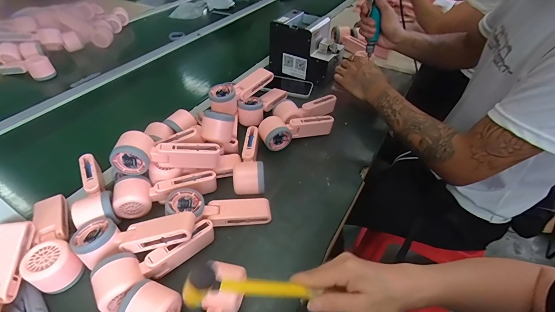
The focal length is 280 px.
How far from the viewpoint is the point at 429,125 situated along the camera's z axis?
21.22 inches

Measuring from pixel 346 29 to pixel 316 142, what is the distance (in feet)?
1.74

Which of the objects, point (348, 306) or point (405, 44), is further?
point (405, 44)

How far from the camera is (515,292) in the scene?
328 mm

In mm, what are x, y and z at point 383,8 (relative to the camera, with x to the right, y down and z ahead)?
(258, -359, 693)

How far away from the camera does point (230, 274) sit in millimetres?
379

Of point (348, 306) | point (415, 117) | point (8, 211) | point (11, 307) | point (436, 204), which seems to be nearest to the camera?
point (348, 306)

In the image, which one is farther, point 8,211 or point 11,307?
point 8,211

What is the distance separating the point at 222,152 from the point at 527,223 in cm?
68.5

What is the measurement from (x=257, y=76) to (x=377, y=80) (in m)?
0.28

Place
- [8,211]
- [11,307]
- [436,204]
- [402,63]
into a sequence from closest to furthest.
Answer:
[11,307], [8,211], [436,204], [402,63]

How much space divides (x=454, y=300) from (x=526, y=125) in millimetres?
272

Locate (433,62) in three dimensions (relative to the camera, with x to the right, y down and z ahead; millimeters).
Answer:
(417, -251, 762)

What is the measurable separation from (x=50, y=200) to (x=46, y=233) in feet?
0.23

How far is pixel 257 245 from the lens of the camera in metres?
0.46

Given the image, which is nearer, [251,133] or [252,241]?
[252,241]

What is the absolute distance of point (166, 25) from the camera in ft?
3.94

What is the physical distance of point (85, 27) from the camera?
92.8 cm

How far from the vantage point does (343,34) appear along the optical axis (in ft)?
3.19

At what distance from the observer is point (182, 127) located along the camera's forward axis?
601mm

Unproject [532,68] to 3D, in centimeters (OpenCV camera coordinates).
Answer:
(36.1, -12.3, 40.3)

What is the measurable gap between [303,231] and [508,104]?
1.209ft

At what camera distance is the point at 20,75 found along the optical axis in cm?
81.8
